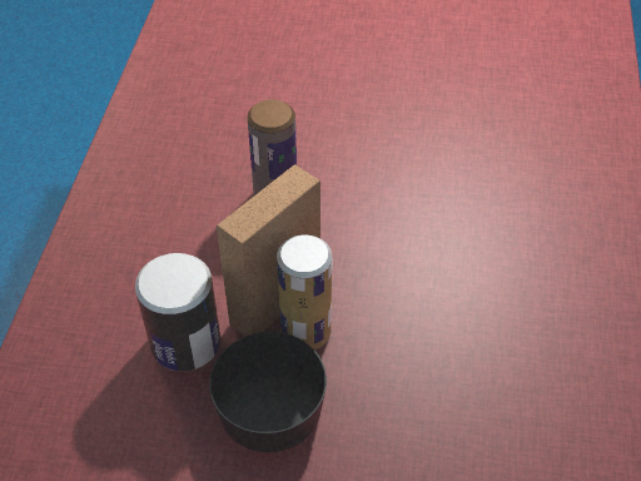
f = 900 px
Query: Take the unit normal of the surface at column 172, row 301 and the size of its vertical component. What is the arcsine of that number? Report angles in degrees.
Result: 89 degrees.
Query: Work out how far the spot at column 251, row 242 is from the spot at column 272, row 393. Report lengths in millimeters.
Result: 170 millimeters.
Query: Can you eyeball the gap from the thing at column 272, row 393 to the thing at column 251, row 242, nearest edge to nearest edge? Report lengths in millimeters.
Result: 22 millimeters.
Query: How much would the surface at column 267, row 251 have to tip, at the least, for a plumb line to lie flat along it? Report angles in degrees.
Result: 0 degrees.
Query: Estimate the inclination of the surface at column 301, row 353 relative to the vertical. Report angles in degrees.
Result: 6 degrees.
